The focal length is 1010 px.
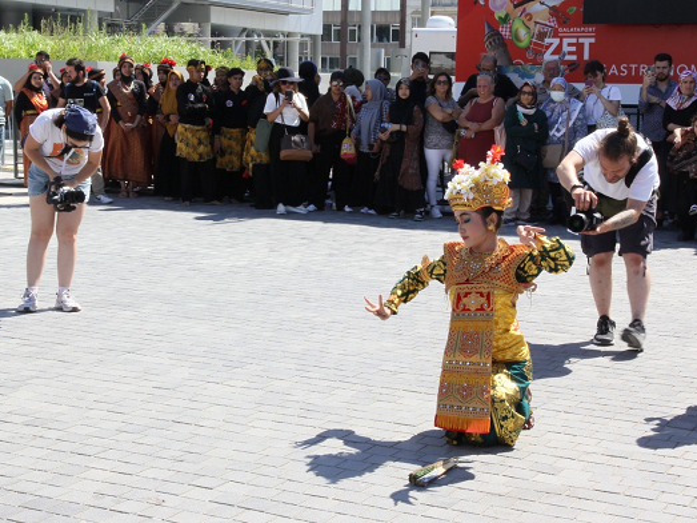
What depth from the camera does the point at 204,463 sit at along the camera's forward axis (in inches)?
191

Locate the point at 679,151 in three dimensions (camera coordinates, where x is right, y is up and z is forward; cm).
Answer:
(393, 131, 1185)

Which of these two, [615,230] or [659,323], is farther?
[659,323]

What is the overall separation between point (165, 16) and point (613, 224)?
3913cm

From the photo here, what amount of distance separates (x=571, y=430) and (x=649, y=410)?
2.09 ft

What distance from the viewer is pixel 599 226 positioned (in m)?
6.01

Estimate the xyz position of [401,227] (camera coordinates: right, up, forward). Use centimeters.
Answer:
(68, 44, 1289)

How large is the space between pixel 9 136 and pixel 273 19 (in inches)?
1240

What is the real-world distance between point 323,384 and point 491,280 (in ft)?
4.86

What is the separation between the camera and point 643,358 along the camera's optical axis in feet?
22.6

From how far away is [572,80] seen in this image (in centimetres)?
1479

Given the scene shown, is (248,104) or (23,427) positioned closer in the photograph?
(23,427)

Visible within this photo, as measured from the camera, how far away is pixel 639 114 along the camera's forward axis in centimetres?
1322

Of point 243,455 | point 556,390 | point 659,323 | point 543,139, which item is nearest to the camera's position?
point 243,455

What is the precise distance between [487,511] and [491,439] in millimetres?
853

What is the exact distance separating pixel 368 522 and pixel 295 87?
10096 millimetres

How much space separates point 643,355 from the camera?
694cm

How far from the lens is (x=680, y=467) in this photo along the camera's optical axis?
15.8 feet

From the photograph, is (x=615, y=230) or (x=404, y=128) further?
(x=404, y=128)

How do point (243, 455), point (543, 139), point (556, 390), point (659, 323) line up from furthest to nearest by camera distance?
point (543, 139) → point (659, 323) → point (556, 390) → point (243, 455)

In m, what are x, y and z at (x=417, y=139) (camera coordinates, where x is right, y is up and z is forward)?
(0.93, 1.64, 13.53)

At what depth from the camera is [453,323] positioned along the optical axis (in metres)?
5.25

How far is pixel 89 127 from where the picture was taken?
783 cm
